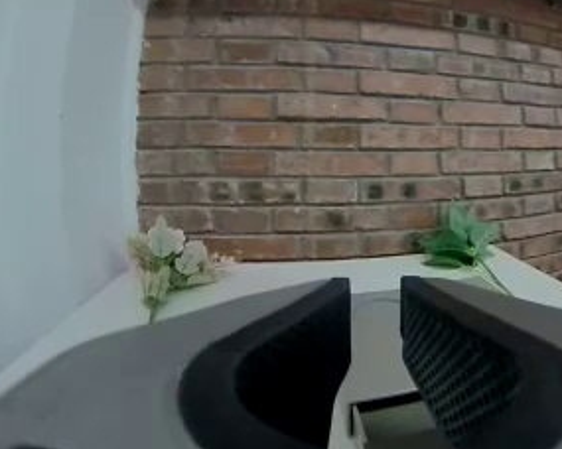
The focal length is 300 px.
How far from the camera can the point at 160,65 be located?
1.904 feet

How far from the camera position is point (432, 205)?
1.997 feet

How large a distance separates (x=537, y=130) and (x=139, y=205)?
3.174 feet

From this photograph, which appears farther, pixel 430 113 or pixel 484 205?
pixel 484 205

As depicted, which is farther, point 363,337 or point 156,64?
point 156,64

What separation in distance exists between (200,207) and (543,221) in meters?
0.845

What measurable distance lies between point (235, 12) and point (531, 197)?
0.848m

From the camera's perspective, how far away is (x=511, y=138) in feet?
1.817

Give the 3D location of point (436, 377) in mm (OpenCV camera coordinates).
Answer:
(46, 52, 87)

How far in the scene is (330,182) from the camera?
611 mm

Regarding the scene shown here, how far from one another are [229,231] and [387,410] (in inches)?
18.74

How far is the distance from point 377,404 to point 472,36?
2.418ft

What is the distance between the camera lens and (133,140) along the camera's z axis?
24.35 inches

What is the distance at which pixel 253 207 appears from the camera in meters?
0.636

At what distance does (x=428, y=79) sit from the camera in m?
0.539

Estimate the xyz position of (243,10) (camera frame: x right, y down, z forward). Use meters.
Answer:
(-0.106, -0.436, 0.536)

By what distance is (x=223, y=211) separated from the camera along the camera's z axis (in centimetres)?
64.3

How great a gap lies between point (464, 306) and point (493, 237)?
27.84 inches

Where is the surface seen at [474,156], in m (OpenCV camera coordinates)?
(0.438, -0.139, 0.574)

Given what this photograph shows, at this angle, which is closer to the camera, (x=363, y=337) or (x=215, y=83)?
(x=363, y=337)

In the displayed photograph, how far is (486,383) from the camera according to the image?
6.2 centimetres
